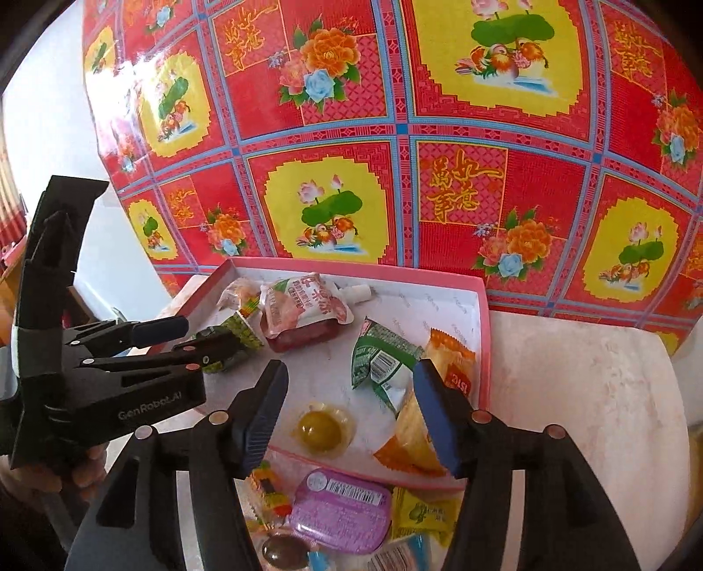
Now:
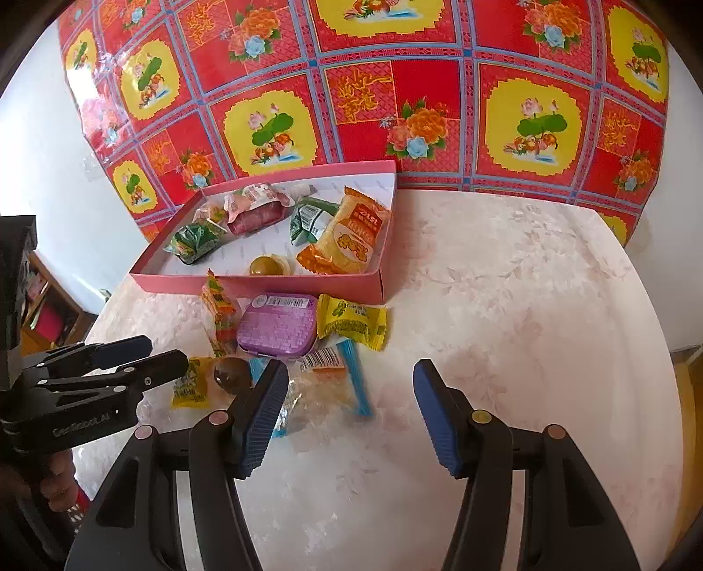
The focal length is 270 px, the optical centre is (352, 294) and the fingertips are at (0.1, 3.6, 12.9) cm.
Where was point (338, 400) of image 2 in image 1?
out of view
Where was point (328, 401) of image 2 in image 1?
out of view
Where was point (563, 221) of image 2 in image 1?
[635, 362]
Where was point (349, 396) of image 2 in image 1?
out of view
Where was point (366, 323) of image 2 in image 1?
[444, 530]
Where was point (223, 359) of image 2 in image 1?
[273, 535]
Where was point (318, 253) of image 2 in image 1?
[402, 450]
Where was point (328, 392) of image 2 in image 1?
out of view
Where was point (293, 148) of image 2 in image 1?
[356, 239]
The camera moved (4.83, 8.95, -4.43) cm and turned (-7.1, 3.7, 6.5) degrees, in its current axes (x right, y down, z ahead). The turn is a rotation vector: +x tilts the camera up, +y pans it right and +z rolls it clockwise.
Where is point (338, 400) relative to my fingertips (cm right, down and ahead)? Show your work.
Same point in image 1: out of view, so can't triangulate
Depth by eye ~ 13.6 cm
Right of the camera ~ -0.7 cm
Down from the camera ~ 5.7 cm
From the fingertips = (right, down, depth) - fingertips = (-0.7, 5.7, 13.6) - (0.1, 3.6, 12.9) = (-0.8, 2.1, 0.7) cm
If I closed now, would that point be between the fingertips? no
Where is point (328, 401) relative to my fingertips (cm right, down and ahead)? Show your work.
Same point in image 1: out of view, so can't triangulate
Depth by eye ~ 13.6 cm
Right of the camera ~ -1.3 cm
Down from the camera ~ 5.7 cm
From the fingertips = (right, down, depth) - fingertips = (-1.3, 5.7, 13.6) - (0.1, 3.6, 12.9) = (-1.4, 2.1, 0.7) cm
If I closed now, would that point be between the fingertips? no
